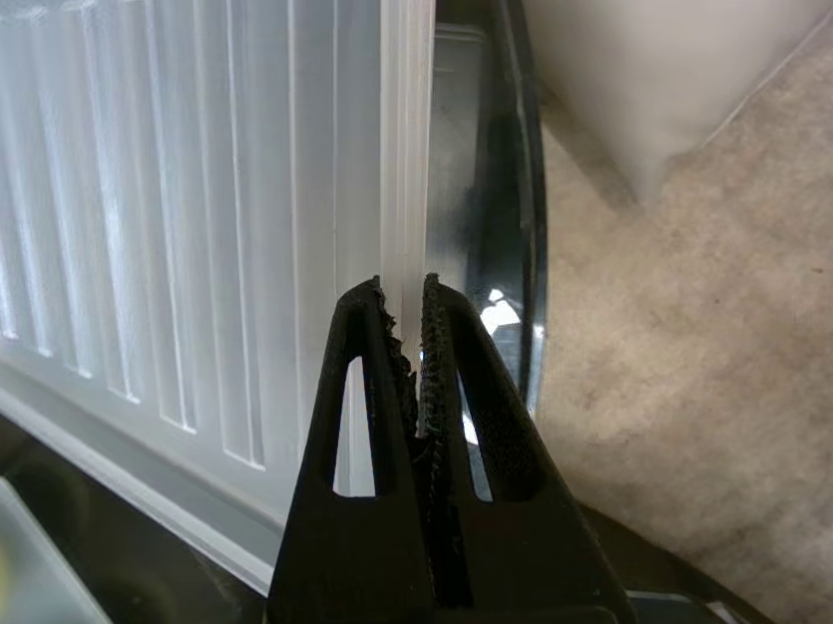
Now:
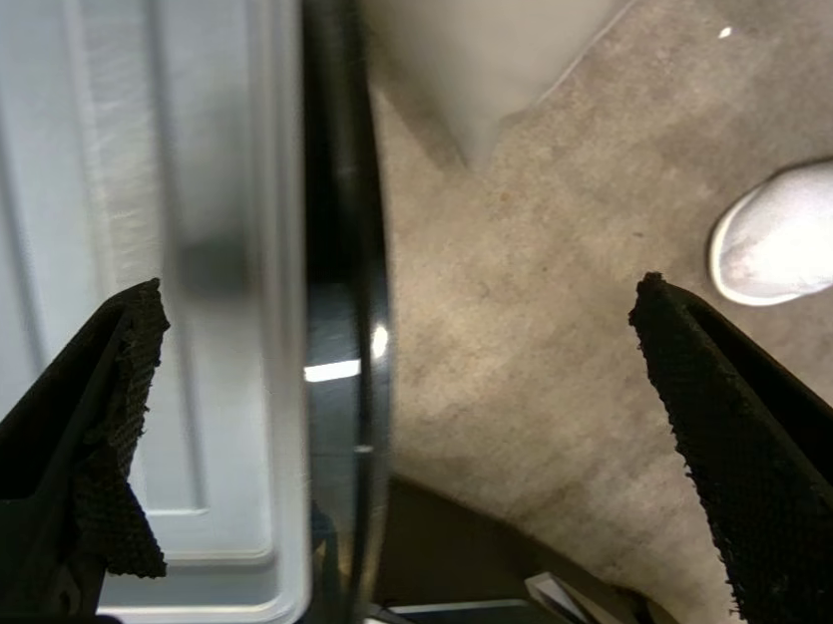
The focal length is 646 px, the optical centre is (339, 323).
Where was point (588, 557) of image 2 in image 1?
[773, 610]
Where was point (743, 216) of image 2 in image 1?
out of view
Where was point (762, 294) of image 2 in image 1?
out of view
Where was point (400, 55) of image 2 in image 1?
[576, 110]
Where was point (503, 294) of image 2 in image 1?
[674, 325]
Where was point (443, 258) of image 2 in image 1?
[615, 289]
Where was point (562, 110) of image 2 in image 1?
[732, 153]
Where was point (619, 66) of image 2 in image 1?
[789, 112]
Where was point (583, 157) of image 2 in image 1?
[754, 196]
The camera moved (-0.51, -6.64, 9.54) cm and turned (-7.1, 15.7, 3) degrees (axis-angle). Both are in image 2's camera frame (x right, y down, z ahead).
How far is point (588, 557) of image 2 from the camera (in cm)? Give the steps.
In image 1: (773, 610)
Lens distortion: too large to triangulate
Depth by eye ≈ 69.7 cm
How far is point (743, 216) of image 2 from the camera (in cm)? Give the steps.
In image 1: out of view, so can't triangulate
Depth by eye ≈ 54.5 cm
